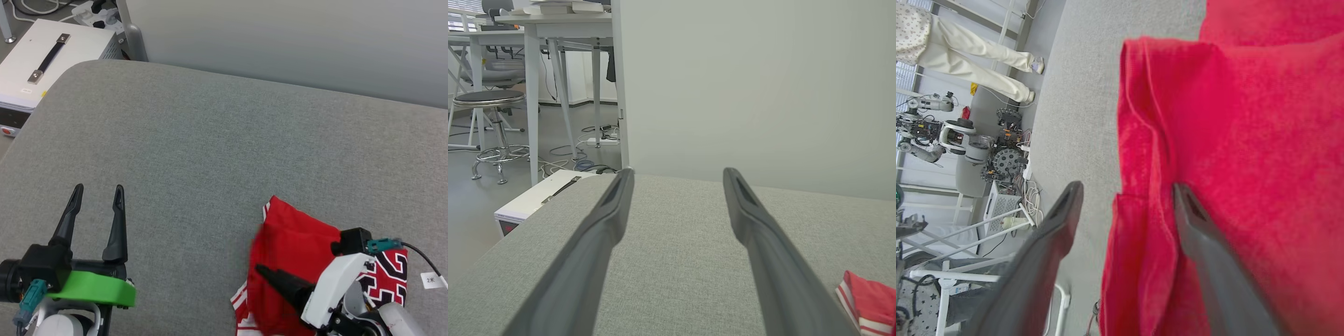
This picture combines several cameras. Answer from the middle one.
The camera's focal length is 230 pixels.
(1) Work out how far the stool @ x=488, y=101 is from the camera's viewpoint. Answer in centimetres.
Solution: 109.6 centimetres
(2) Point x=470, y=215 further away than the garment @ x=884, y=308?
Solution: Yes
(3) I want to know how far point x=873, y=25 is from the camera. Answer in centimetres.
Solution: 50.5 centimetres
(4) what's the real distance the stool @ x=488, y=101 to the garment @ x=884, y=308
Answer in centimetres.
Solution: 151.2 centimetres
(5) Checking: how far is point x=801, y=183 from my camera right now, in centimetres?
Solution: 71.3 centimetres
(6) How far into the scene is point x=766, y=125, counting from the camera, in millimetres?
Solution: 670 millimetres
